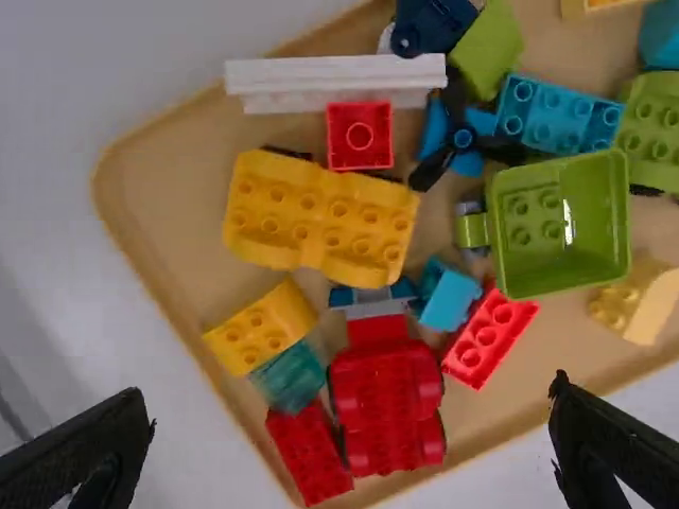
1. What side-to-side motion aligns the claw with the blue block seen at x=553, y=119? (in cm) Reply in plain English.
Compared with the fingertips, the blue block seen at x=553, y=119 sits off to the side by 10.5 cm to the right.
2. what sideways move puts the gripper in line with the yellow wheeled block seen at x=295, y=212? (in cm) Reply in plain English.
The sideways correction needed to align the end effector with the yellow wheeled block seen at x=295, y=212 is 2.8 cm to the left.
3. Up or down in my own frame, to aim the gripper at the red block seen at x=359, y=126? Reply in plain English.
For pointing at the red block seen at x=359, y=126, the required vertical shift in the gripper's frame is up.
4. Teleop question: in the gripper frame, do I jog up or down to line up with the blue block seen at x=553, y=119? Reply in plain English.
For pointing at the blue block seen at x=553, y=119, the required vertical shift in gripper coordinates is up.
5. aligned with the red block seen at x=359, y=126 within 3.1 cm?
nope
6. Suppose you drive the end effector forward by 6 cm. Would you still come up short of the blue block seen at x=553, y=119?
yep
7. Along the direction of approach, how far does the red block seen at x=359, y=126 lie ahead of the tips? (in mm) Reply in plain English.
Along the gripper's pointing direction, the red block seen at x=359, y=126 lies ahead of the fingertips by 144 mm.
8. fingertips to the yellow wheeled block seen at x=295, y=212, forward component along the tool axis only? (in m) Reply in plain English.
The approach depth from the fingertips to the yellow wheeled block seen at x=295, y=212 is about 0.132 m.
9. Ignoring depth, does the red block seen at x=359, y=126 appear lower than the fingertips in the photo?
Nope.
